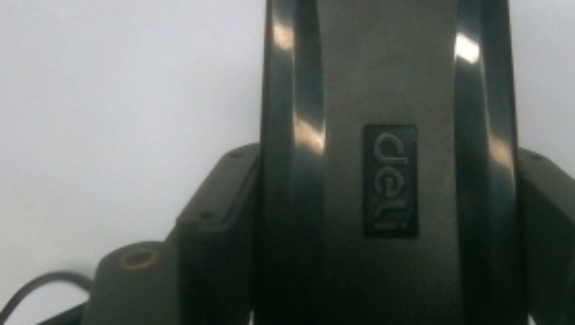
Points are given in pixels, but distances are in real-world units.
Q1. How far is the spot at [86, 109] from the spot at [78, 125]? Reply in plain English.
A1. Around 0.008 m.

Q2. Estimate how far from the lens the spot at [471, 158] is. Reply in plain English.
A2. Roughly 0.073 m from the viewpoint.

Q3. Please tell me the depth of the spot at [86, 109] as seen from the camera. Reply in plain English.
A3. The depth is 0.202 m.

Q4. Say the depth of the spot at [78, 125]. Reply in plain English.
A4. Around 0.200 m.

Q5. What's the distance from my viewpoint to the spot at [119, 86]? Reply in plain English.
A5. 0.203 m from the camera.

